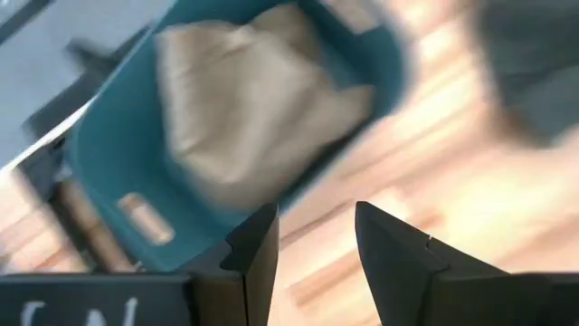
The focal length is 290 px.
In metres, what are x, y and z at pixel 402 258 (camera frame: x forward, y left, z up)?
(0.069, -0.026, -0.022)

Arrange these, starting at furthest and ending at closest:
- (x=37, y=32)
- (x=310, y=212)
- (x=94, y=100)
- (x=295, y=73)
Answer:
(x=37, y=32)
(x=310, y=212)
(x=94, y=100)
(x=295, y=73)

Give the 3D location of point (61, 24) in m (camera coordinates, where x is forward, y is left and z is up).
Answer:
(1.244, 0.991, 0.605)

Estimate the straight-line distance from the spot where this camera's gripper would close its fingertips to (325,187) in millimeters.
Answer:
234

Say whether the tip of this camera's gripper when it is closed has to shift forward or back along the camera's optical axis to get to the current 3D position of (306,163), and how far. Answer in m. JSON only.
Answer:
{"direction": "forward", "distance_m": 0.134}

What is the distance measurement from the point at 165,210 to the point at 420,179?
0.279 meters

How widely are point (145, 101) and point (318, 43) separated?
7.39 inches

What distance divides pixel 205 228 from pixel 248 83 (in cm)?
17.2

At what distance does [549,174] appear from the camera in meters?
0.312

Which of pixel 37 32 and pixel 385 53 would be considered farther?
pixel 37 32

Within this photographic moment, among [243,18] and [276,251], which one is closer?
[276,251]

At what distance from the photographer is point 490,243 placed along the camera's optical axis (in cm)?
32.4

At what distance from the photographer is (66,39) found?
124.5 cm

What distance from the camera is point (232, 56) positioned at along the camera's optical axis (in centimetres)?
22.0

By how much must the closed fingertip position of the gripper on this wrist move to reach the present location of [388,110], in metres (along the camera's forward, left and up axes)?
(0.122, -0.066, 0.063)

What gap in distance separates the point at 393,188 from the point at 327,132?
150mm

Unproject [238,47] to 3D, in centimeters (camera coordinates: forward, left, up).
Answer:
(22.1, 4.1, 9.0)

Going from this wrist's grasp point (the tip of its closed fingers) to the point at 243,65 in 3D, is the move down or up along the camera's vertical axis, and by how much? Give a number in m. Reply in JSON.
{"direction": "up", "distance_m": 0.096}

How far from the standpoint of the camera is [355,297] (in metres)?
0.346

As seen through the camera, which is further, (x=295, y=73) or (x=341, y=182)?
(x=341, y=182)

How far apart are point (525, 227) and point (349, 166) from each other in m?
0.203

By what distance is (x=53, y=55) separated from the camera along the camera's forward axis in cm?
125.8

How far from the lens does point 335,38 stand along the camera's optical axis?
28.8 centimetres

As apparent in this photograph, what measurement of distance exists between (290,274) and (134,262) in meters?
0.201

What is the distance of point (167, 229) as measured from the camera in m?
0.286

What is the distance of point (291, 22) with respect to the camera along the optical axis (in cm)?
29.0

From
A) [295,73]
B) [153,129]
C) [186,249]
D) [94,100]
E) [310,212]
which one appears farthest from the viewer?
[310,212]
